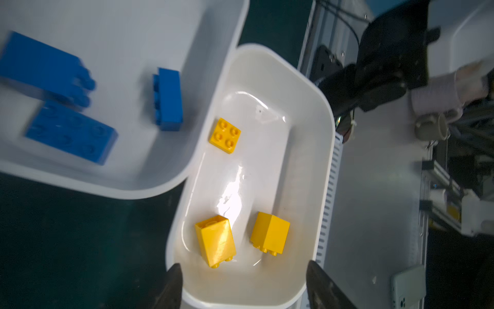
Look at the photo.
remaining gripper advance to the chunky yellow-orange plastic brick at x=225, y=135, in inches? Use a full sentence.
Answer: In the pointing direction, the distance still to close between the jaws and the chunky yellow-orange plastic brick at x=225, y=135 is 5.5 inches.
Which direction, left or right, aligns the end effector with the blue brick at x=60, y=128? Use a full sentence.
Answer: In this image, the blue brick at x=60, y=128 sits on the gripper's left.
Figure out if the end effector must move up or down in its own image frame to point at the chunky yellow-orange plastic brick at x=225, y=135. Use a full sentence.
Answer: Aiming the end effector at the chunky yellow-orange plastic brick at x=225, y=135 requires, in the camera image, a move up.
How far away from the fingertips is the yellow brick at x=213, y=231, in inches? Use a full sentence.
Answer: The distance separating the yellow brick at x=213, y=231 from the fingertips is 3.4 inches.
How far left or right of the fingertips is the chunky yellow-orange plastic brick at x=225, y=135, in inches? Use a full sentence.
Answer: To line the gripper up with the chunky yellow-orange plastic brick at x=225, y=135, it needs to move 0.8 inches to the left.
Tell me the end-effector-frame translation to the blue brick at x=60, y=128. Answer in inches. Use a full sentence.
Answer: In the end effector's own frame, reaching the blue brick at x=60, y=128 takes a move of 5.5 inches to the left, 2.1 inches up and 2.9 inches forward.
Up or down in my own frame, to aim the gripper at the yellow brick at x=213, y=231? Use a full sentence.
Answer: In the gripper's own frame, the vertical direction toward the yellow brick at x=213, y=231 is down.
